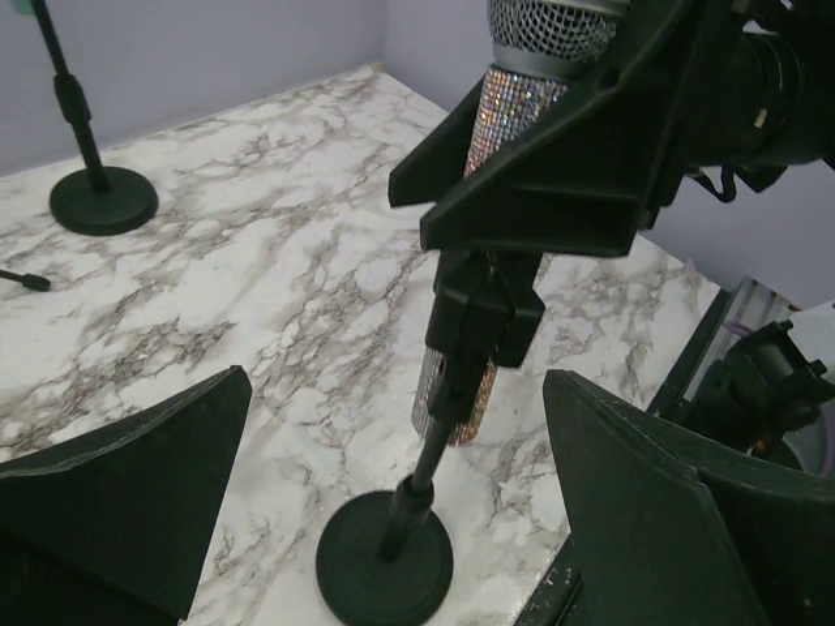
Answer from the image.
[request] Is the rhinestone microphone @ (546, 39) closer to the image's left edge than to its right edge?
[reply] No.
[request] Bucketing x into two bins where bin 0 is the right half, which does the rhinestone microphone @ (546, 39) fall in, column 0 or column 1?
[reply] Column 0.
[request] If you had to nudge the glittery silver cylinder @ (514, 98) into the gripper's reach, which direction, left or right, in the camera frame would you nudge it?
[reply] Left.
